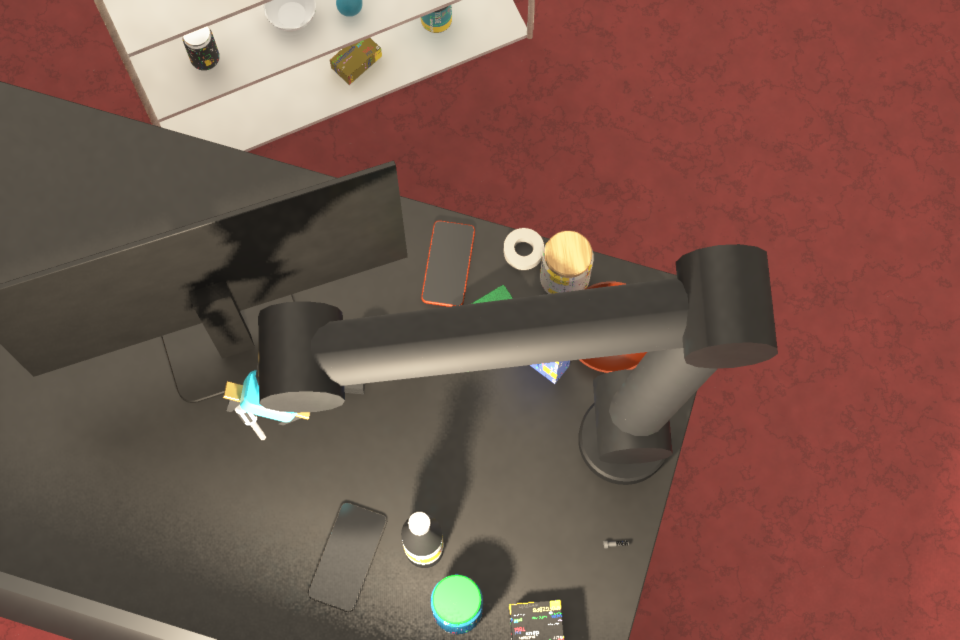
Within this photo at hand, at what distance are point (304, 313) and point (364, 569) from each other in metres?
0.59

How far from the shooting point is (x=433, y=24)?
147.07 inches

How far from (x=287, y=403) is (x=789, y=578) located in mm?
1680

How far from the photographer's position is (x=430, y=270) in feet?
8.62

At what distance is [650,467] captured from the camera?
2504mm

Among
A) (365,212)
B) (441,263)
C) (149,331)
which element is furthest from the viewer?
(441,263)

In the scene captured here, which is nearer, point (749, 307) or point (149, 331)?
point (749, 307)

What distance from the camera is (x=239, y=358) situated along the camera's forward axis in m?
2.58

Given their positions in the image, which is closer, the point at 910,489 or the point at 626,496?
the point at 626,496

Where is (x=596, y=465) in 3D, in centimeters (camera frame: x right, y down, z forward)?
(18.1, 22.6, 250.5)

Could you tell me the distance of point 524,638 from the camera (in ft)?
7.87

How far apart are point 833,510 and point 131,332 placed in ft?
5.58

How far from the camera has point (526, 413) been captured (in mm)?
2565

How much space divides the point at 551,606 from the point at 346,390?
47.3 cm

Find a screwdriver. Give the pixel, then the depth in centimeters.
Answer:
[250, 420], 227.6 centimeters

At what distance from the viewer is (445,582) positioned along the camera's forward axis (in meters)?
2.36

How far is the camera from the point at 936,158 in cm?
370.1

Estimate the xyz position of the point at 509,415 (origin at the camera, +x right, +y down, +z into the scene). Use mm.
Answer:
(47, 152, 2564)

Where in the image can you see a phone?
[347, 557]
